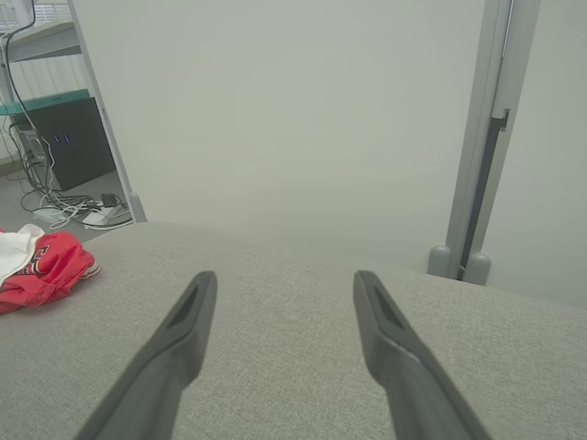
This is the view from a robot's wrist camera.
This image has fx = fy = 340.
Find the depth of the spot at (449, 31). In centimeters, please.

56.0 centimeters

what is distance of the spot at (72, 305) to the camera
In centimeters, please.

38.5 centimeters

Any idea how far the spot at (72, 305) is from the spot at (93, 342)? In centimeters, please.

8.9 centimeters

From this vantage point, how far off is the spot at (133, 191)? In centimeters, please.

114.9 centimeters

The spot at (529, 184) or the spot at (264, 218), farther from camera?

the spot at (264, 218)

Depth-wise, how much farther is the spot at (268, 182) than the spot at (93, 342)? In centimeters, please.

53.7 centimeters

